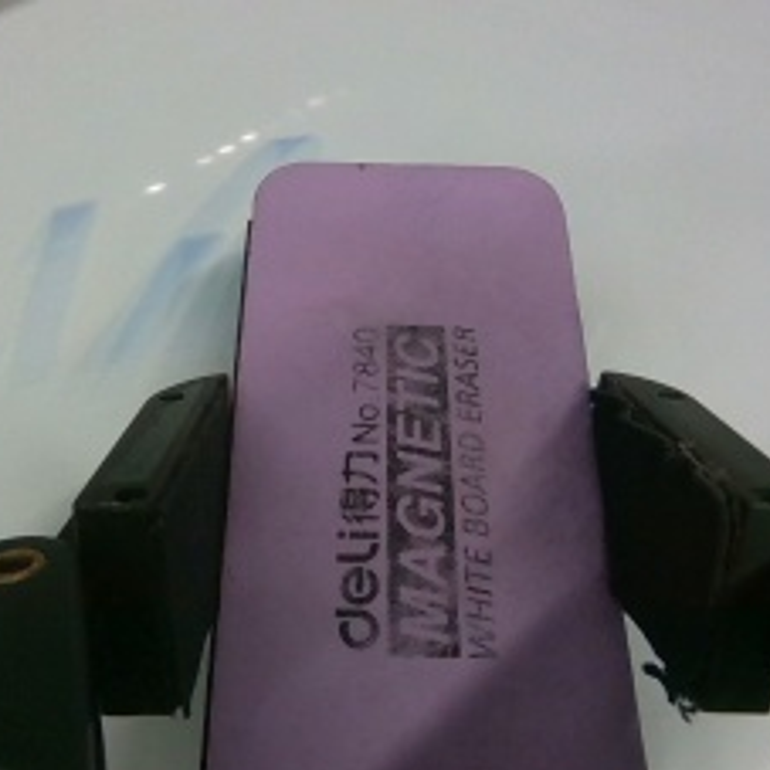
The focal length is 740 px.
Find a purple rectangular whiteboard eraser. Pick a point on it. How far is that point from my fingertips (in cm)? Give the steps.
Where the fingertips would meet: at (405, 456), depth ≈ 11.4 cm
Purple rectangular whiteboard eraser: at (425, 673), depth ≈ 7.9 cm
Ahead = object depth − fingertip depth = 7.9 − 11.4 = -3.5 cm
Right of the fingertips ≈ -0.1 cm
Down from the fingertips ≈ 2.1 cm
Total distance = √(ahead² + right² + down²) = √((-3.5)² + (-0.1)² + 2.1²) = 4.1 cm
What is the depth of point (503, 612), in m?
0.082
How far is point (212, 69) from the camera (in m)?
0.174
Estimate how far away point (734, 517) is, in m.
0.067
